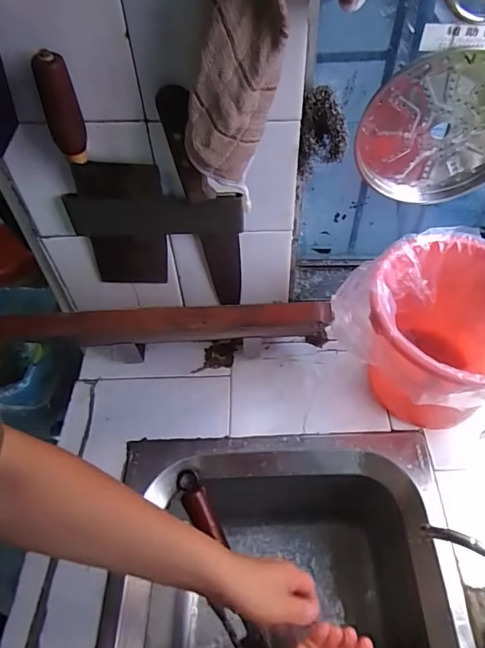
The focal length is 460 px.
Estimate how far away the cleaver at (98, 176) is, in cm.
49.9
